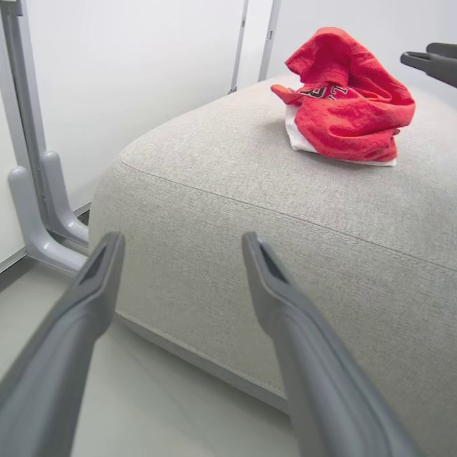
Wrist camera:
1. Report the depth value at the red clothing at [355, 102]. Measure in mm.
304 mm
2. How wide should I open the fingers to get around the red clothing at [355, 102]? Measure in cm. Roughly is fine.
15 cm
